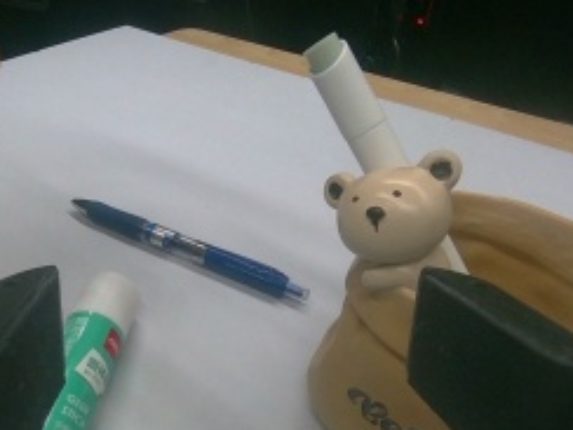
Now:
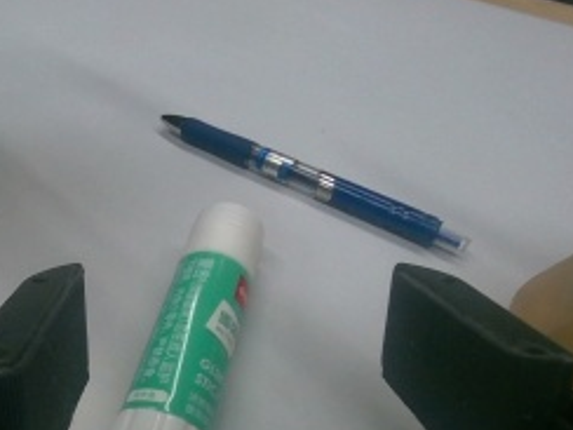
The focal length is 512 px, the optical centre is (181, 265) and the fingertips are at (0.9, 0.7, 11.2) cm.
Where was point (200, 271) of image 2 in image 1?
[76, 327]
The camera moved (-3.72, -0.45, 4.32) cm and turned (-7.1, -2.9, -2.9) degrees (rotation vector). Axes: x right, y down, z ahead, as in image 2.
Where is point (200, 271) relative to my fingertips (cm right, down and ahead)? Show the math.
In image 1: (76, 327)
Lens distortion: small
With the camera's turn undone = (76, 327) rotated by (7.1, 2.9, 2.9) degrees = (102, 258)
Shift in x = 102 - 200 = -98 px
Pixels from centre = 102 - 181 = -79 px
Depth = (focal length * move right - pixels from centre * move ahead) / shift = (512 * (-3.72) - (-79) * 4.32) / (-98) = (-1904.64 - (-341.28)) / (-98) = -1563.36 / (-98) = 16.0 cm
Right of the camera = (x - centre x) * depth / focal length = (200 - 181) * 16.0 / 512 = 0.6 cm
Down from the camera = (y - centre y) * depth / focal length = (271 - 265) * 16.0 / 512 = 0.2 cm
From the fingertips = (right, down, depth) - fingertips = (0.6, 0.2, 16.0) - (0.9, 0.7, 11.2) = (-0.3, -0.5, 4.8) cm
Would the fingertips close on that exact spot? no
